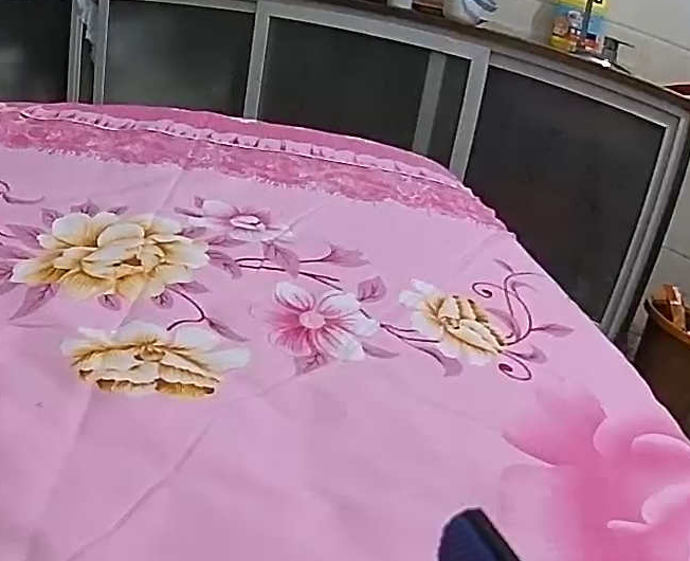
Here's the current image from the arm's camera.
Query: Estimate the camera's range to the pink flowered cloth at [139, 492].
Result: 0.8 feet
Query: Quick sanity check: the point at [621, 122] more than 3 feet out from the camera?
Result: Yes
Query: Find the distance between the pink flowered cloth at [139, 492] and the point at [584, 134].
Result: 4.5 feet
Query: Is distance camera to the point at [648, 338] smaller than 4 feet?
Result: No
Query: distance camera the point at [668, 269]
Result: 6.2 feet
Query: How far away does the point at [584, 134] sit from the point where this was shot?
Result: 4.6 feet
Query: Would you say the point at [358, 112] is behind the point at [415, 345], depth-wise, from the camera's view?
Result: Yes
Query: How much distance lies between the point at [261, 106] and the point at [668, 269], point to point?
Result: 4.4 feet
